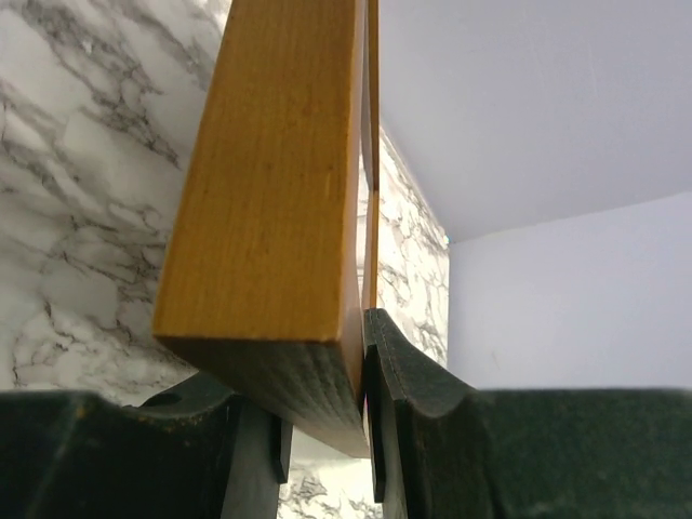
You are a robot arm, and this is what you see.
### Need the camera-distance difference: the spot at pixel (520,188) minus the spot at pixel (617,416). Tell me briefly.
By about 28.2 inches.

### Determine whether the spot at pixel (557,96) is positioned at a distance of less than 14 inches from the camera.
No

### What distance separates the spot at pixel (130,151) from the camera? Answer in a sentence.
I'd say 11.0 inches.

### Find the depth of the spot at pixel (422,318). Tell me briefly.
Somewhere near 26.3 inches.

